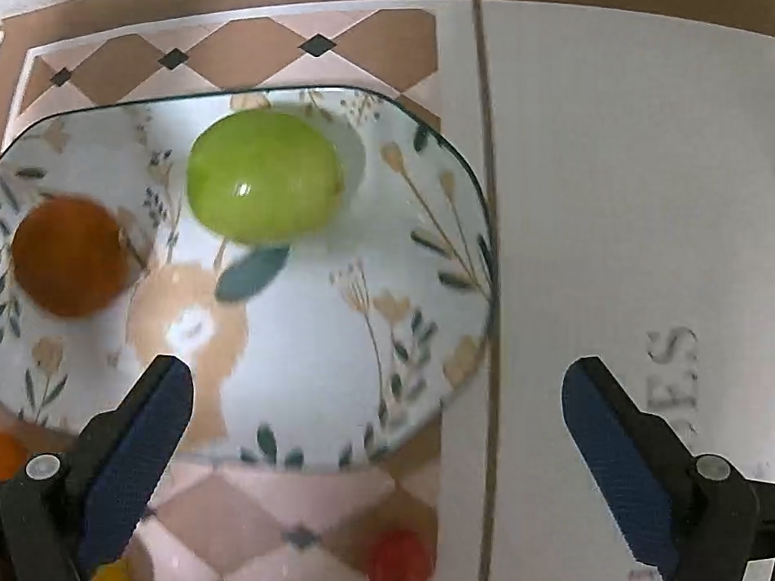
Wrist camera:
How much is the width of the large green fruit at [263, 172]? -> 5.9 cm
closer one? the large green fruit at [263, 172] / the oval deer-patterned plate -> the large green fruit
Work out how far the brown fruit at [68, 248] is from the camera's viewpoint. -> 17.7 cm
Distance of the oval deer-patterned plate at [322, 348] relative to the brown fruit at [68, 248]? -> 11.4 cm
